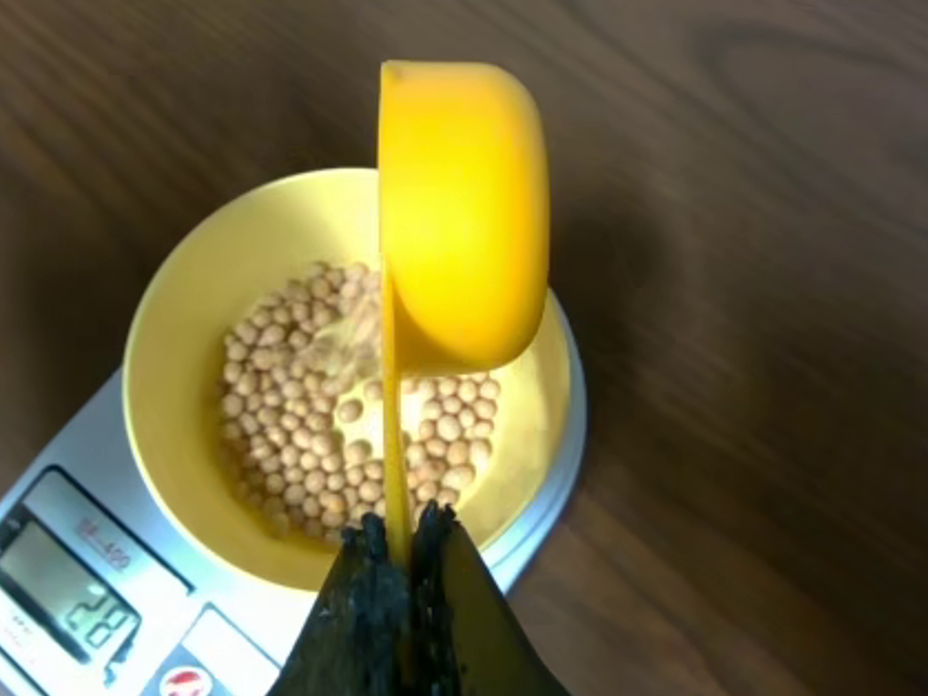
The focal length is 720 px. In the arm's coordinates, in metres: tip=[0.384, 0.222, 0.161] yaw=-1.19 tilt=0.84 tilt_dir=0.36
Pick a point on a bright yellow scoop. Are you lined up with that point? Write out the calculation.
Bright yellow scoop: at (464, 191)
Spot straight below the gripper: (375, 622)
Error right in the picture ≈ 0.013 m
Error up in the picture ≈ 0.058 m
Picture right, in the arm's axes = (cos(yaw), sin(yaw)) = (cos(-1.19), sin(-1.19)) = (0.372, -0.928)
Picture up, in the arm's axes = (-sin(yaw), cos(yaw)) = (0.928, 0.372)
Move = error right · picture right + error up · picture up = 0.013 · (0.372, -0.928) + 0.058 · (0.928, 0.372) = (0.059, 0.010) m
Goal = tip + move = (0.384, 0.222) + (0.059, 0.010) = (0.443, 0.232) m
Distance to move = √(0.059² + 0.010²) = 0.060 m
Lined up (within 0.02 m)? 0.060 ≥ 0.02, so no
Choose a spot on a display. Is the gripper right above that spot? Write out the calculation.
Display: at (89, 621)
Spot straight below the gripper: (375, 622)
Error right in the picture ≈ -0.093 m
Error up in the picture ≈ -0.001 m
Picture right, in the arm's axes = (cos(yaw), sin(yaw)) = (cos(-1.19), sin(-1.19)) = (0.372, -0.928)
Picture up, in the arm's axes = (-sin(yaw), cos(yaw)) = (0.928, 0.372)
Move = error right · picture right + error up · picture up = -0.093 · (0.372, -0.928) + (-0.001) · (0.928, 0.372) = (-0.036, 0.086) m
Goal = tip + move = (0.384, 0.222) + (-0.036, 0.086) = (0.348, 0.308) m
Distance to move = √((-0.036)² + 0.086²) = 0.093 m
Lined up (within 0.02 m)? 0.093 ≥ 0.02, so no
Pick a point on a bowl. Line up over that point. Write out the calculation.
Bowl: at (300, 220)
Spot straight below the gripper: (375, 622)
Error right in the picture ≈ -0.025 m
Error up in the picture ≈ 0.111 m
Picture right, in the arm's axes = (cos(yaw), sin(yaw)) = (cos(-1.19), sin(-1.19)) = (0.372, -0.928)
Picture up, in the arm's axes = (-sin(yaw), cos(yaw)) = (0.928, 0.372)
Move = error right · picture right + error up · picture up = -0.025 · (0.372, -0.928) + 0.111 · (0.928, 0.372) = (0.094, 0.064) m
Goal = tip + move = (0.384, 0.222) + (0.094, 0.064) = (0.478, 0.286) m
Distance to move = √(0.094² + 0.064²) = 0.114 m
Lined up before the move (within 0.02 m)? 0.114 ≥ 0.02, so no
